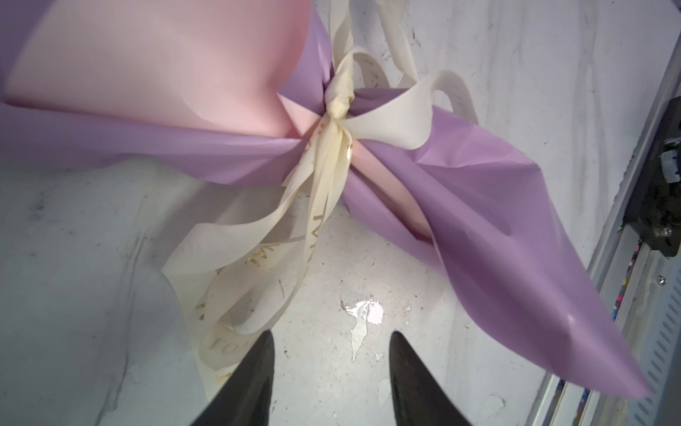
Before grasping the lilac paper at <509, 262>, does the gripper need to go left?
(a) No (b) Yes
(a) No
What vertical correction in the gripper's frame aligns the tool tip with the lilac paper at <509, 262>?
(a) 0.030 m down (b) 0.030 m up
(b) 0.030 m up
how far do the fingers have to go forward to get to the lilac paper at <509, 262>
0.012 m
